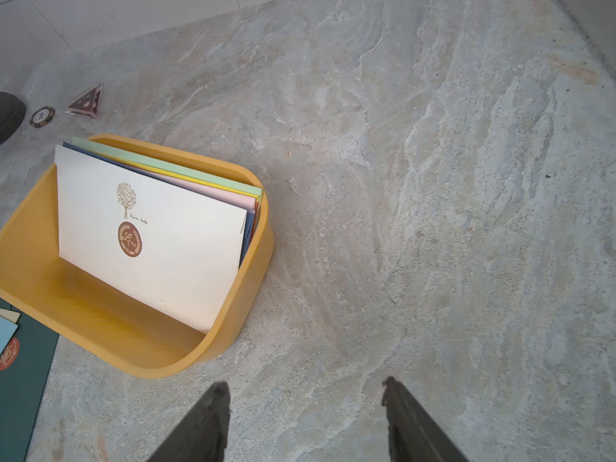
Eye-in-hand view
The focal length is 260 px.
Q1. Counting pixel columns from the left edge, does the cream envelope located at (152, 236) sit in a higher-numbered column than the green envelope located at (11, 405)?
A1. Yes.

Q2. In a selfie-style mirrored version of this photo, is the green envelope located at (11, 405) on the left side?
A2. No.

